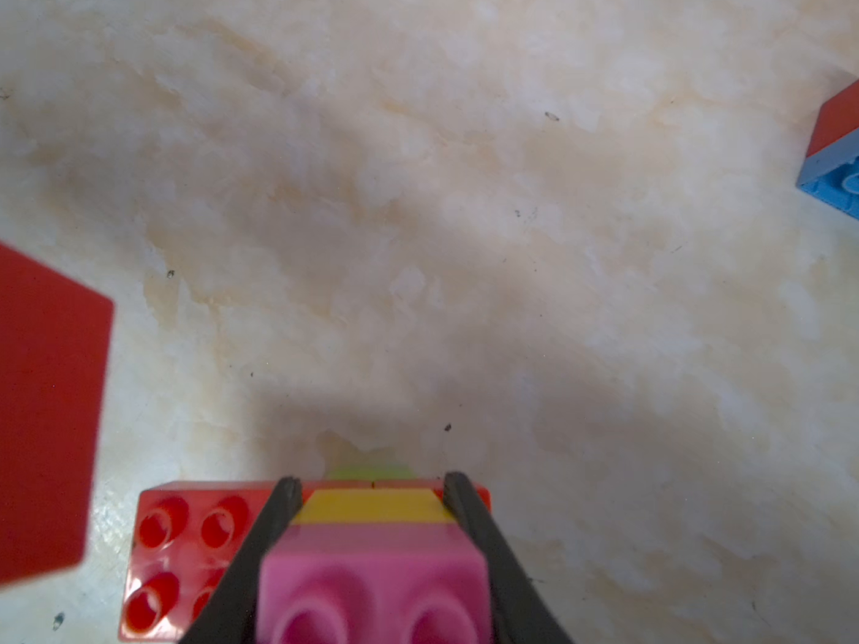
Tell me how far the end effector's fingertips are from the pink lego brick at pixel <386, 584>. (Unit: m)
0.042

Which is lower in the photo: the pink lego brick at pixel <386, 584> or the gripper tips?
the pink lego brick at pixel <386, 584>

